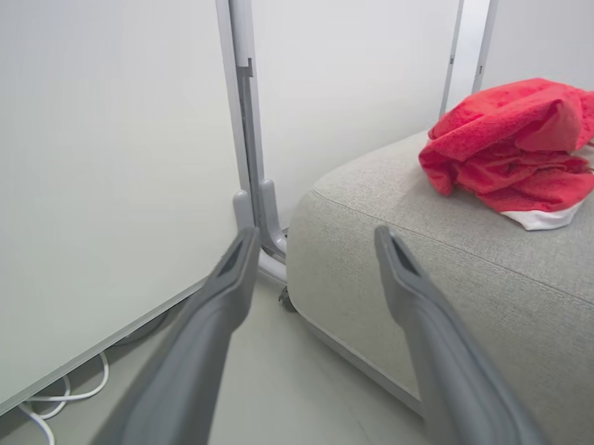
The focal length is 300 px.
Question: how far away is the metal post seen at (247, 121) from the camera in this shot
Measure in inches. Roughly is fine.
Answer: 25 in

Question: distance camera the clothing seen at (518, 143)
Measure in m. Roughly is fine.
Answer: 0.27 m

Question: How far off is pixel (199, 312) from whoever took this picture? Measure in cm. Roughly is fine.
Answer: 8 cm

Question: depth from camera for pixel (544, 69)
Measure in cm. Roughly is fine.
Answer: 101 cm

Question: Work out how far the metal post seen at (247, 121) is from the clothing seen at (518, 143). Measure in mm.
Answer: 510 mm

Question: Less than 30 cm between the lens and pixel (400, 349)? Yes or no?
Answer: no

